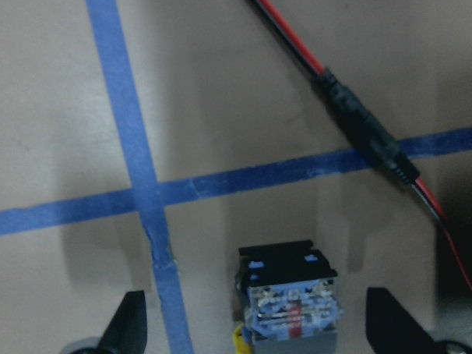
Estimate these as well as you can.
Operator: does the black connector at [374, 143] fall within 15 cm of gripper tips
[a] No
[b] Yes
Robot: b
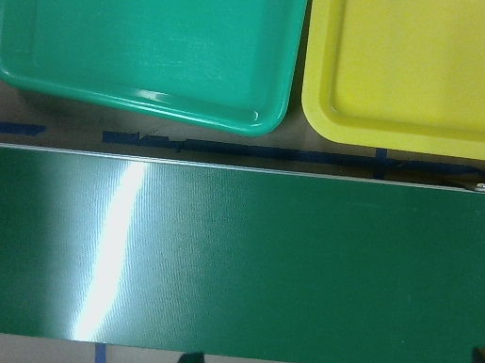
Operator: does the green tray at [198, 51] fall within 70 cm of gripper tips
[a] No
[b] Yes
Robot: b
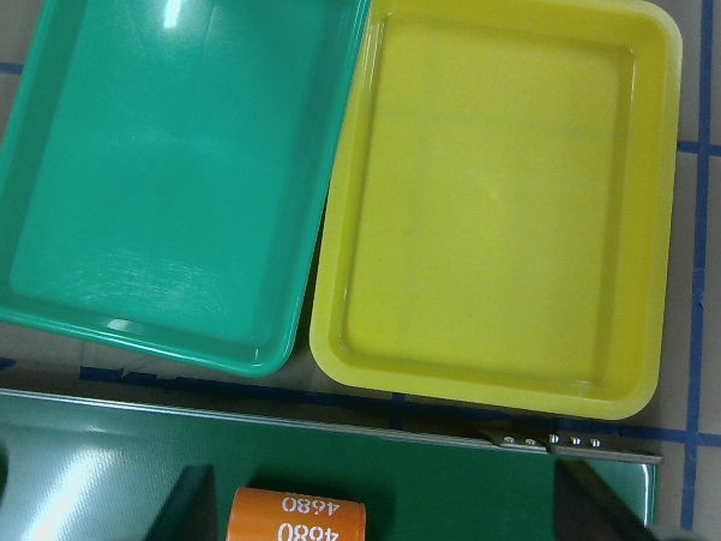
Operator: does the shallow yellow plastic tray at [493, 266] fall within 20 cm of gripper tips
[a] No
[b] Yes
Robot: a
